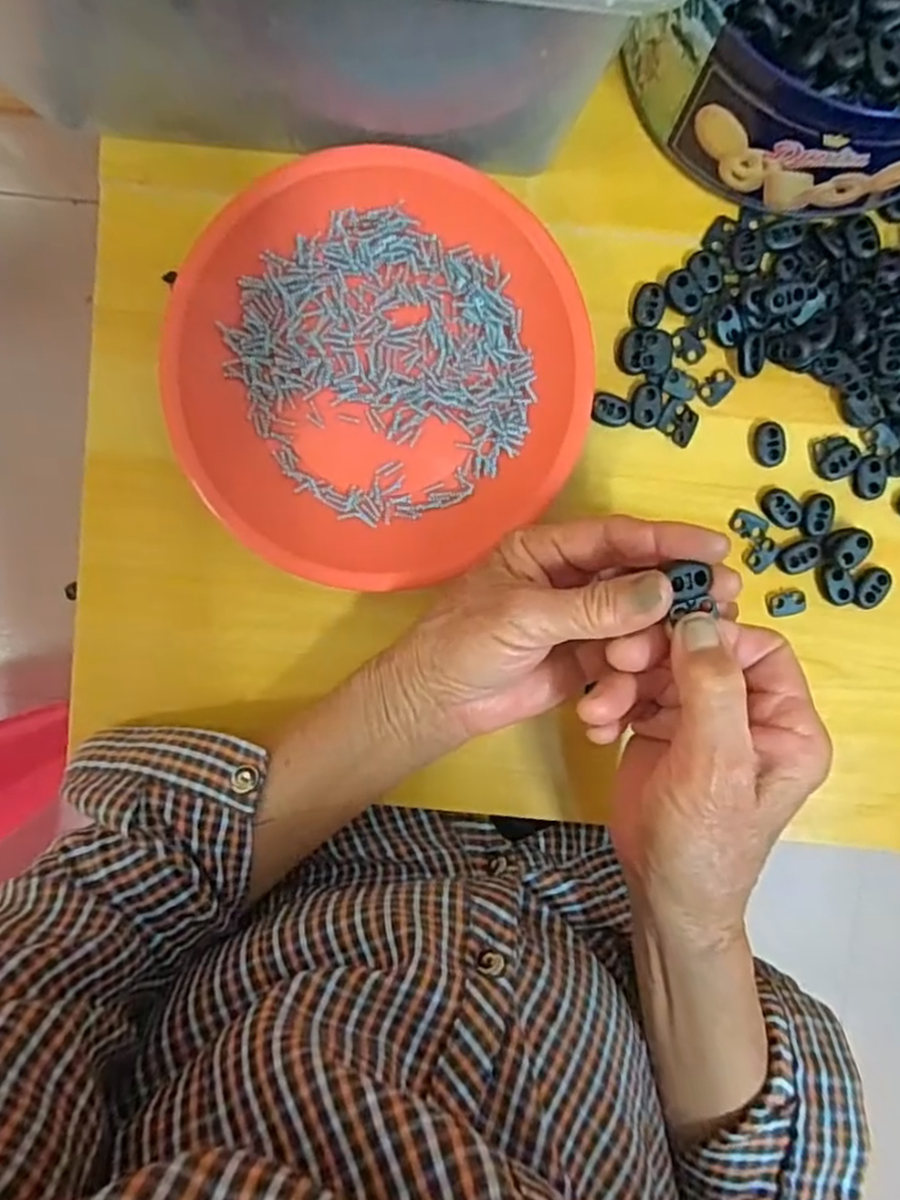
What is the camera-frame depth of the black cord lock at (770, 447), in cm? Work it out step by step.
Opposite edges: (768, 420), (768, 468)
Actual size parallel to the image plane ≈ 2.4 cm
Apparent size = 468 - 420 = 48 px
Focal length ≈ 690 px
Distance = focal length * actual size / apparent size = 690 * 2.4 / 48 = 34.5 cm
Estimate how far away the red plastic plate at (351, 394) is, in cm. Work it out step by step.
Opposite edges: (376, 144), (376, 591)
Actual size parallel to the image plane ≈ 21.3 cm
Apparent size = 591 - 144 = 447 px
Distance = focal length * actual size / apparent size = 690 * 21.3 / 447 = 32.9 cm
